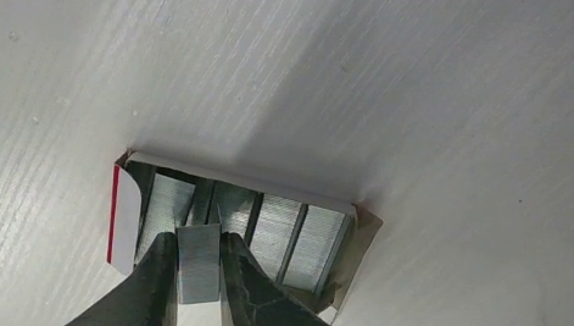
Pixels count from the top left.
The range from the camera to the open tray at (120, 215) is 0.150 m.
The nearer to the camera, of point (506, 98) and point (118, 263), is point (506, 98).
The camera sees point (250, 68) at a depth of 0.137 m.
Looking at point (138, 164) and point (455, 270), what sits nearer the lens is point (138, 164).
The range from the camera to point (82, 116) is 0.145 m.
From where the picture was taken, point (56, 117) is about 0.146 m away.
